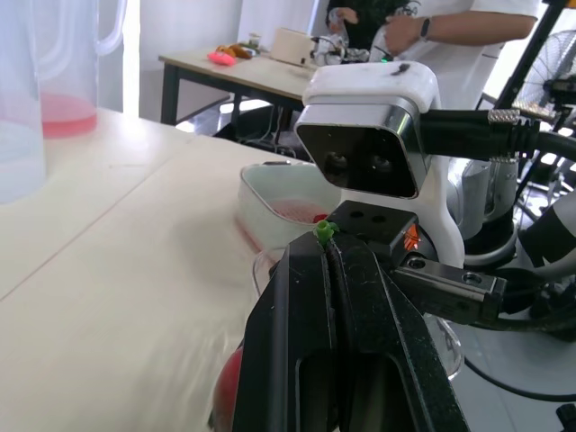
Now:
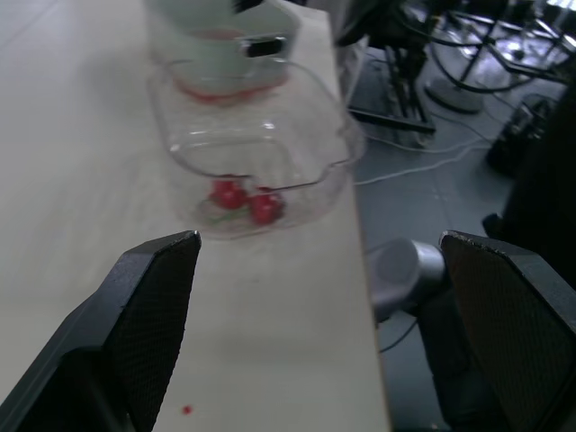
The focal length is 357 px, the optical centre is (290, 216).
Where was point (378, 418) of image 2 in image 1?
out of view
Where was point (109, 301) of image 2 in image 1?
on the gripper
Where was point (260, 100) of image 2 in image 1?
hidden
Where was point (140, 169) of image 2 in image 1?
[222, 344]
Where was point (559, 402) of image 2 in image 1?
on the gripper
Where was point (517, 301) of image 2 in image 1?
on the gripper
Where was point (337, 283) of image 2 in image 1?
out of view
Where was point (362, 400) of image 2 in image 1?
out of view
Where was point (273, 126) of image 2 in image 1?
hidden
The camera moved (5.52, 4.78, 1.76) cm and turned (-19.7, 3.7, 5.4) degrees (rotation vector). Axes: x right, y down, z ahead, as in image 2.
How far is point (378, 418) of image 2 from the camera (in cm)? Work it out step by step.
Same point in image 1: out of view, so can't triangulate
Depth by eye ≈ 21.4 cm
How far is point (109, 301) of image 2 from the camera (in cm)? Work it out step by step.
Same point in image 1: it moves with the camera, so can't triangulate
Depth by eye ≈ 6.2 cm
